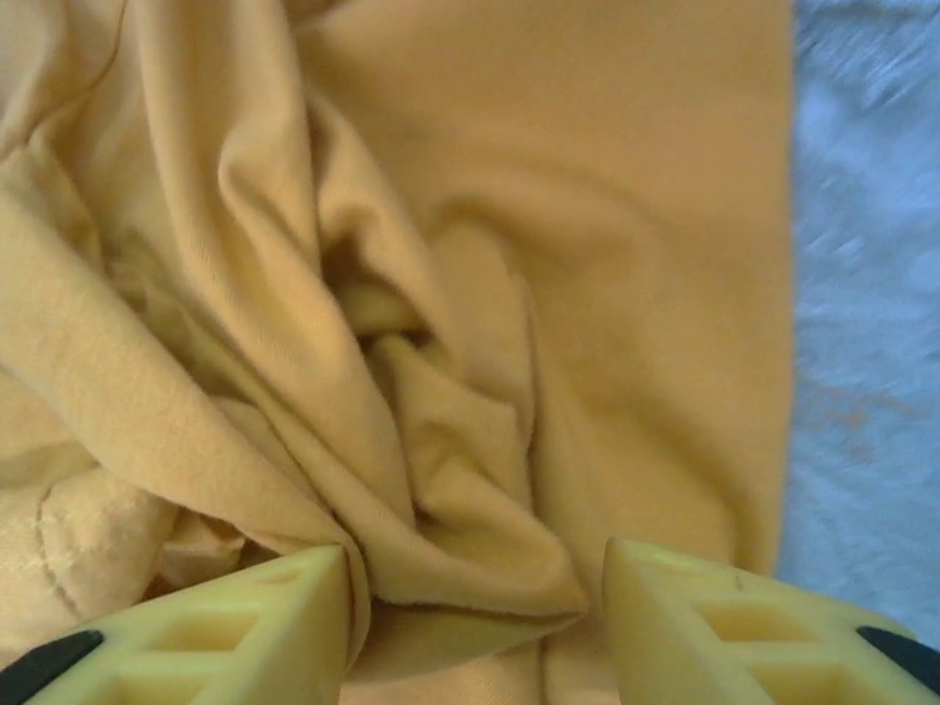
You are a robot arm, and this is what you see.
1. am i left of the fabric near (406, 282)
No.
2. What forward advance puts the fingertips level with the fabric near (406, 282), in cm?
About 2.6 centimeters.
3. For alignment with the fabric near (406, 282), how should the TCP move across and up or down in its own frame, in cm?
Left: 1.2 centimeters, up: 4.0 centimeters.
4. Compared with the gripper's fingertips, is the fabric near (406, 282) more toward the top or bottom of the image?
Top.
